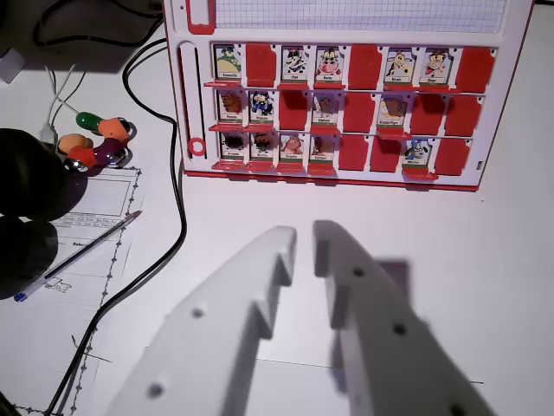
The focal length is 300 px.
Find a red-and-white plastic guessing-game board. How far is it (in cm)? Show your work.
Location: (346, 95)
Edge pixels: (175, 94), (506, 94)
Span in the image = 506 - 175 = 331 px
Actual span ≈ 30.2 cm
Depth = focal length · actual span / span in the image = 300 · 30.2 / 331 = 27.4 cm
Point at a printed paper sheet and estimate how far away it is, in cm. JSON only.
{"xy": [95, 225], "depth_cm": 31.9}
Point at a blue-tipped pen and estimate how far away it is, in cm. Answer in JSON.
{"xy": [77, 255], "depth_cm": 30.8}
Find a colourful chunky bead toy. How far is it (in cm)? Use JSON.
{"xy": [108, 151], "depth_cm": 33.0}
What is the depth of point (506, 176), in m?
0.312
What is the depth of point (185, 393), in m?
0.049
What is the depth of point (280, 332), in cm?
26.9
